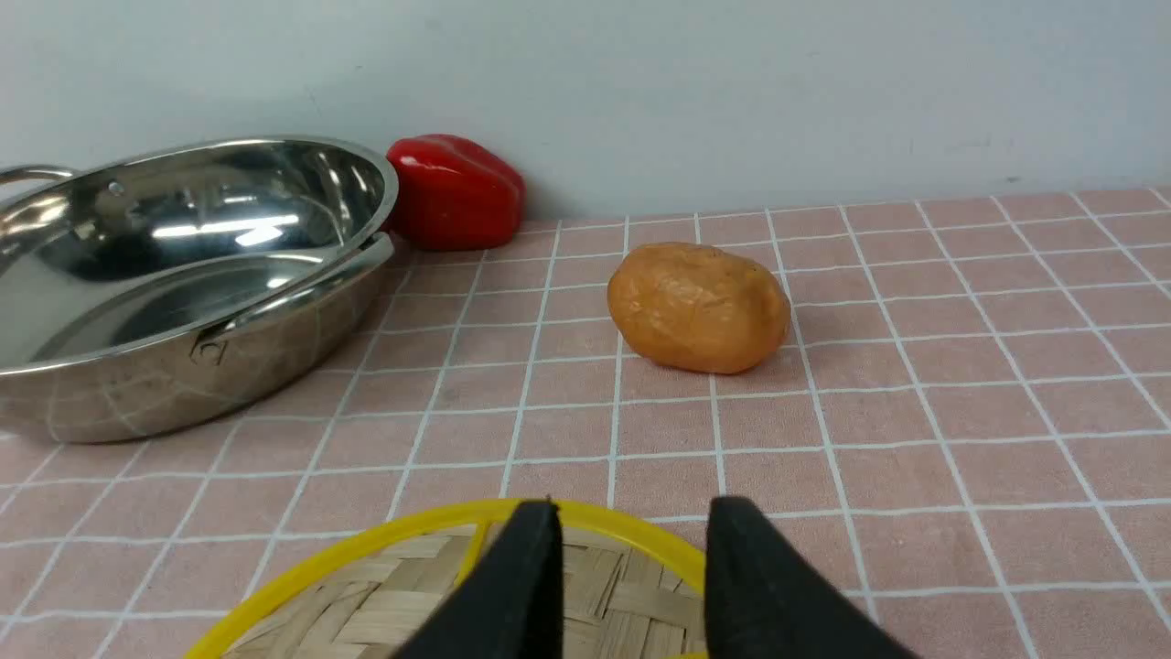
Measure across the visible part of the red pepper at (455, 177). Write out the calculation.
Actual size ≈ 7.5 cm
Endpoints: (455, 136), (455, 250)
Apparent size = 250 - 136 = 114 px
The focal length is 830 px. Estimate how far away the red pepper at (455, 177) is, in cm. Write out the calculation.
Depth = focal length × actual size / apparent size = 830 × 7.5 / 114 = 54.6 cm
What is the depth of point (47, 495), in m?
0.395
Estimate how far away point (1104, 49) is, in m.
0.489
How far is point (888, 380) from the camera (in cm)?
39.5
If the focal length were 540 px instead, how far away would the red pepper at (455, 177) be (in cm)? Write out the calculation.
Depth = focal length × actual size / apparent size = 540 × 7.5 / 114 = 35.5 cm
